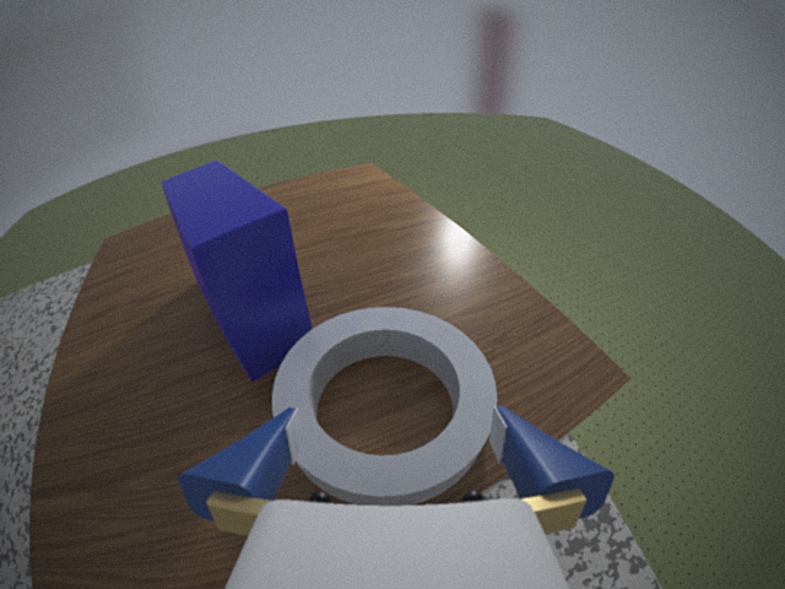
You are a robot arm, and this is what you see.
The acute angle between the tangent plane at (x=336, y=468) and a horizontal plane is 0 deg.
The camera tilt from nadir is 49 deg.
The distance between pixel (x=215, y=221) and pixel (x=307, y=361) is 8.6 cm.
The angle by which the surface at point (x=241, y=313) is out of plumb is 0 deg.
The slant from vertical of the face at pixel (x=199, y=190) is 90 deg.
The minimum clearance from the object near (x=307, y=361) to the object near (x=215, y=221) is 0.8 cm.
